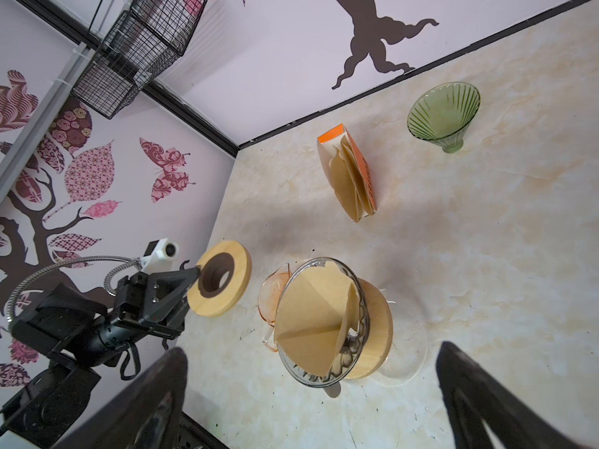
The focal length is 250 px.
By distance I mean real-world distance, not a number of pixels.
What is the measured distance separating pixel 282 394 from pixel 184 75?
0.780 metres

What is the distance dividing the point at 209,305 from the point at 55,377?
21.1cm

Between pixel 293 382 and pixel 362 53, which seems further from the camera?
pixel 362 53

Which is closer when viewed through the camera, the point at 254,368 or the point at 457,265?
the point at 457,265

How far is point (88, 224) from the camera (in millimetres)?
648

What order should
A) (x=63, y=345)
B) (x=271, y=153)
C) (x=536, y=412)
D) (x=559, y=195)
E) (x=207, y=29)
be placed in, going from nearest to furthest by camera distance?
(x=536, y=412)
(x=559, y=195)
(x=63, y=345)
(x=207, y=29)
(x=271, y=153)

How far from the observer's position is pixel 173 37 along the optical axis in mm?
611

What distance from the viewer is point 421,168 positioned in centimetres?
42.7

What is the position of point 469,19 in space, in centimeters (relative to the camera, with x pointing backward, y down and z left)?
(-44.1, -35.6, -31.7)

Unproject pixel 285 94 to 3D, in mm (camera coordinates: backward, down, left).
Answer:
(-697, -340, 38)

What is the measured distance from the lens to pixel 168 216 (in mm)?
788

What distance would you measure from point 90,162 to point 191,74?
33.8cm

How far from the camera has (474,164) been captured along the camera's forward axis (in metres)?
0.371

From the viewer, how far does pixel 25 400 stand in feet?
1.092

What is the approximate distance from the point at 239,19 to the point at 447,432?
756mm

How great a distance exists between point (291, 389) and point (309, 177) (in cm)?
40.3

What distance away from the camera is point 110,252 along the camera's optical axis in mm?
680

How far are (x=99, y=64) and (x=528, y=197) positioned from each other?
0.933 meters

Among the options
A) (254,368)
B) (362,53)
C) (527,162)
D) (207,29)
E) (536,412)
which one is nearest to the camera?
(536,412)

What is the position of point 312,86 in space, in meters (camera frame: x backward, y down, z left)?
(-0.654, -0.342, -0.035)

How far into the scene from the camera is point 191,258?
83.5cm

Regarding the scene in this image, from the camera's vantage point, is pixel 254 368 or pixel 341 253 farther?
pixel 254 368

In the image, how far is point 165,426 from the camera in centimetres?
8.7
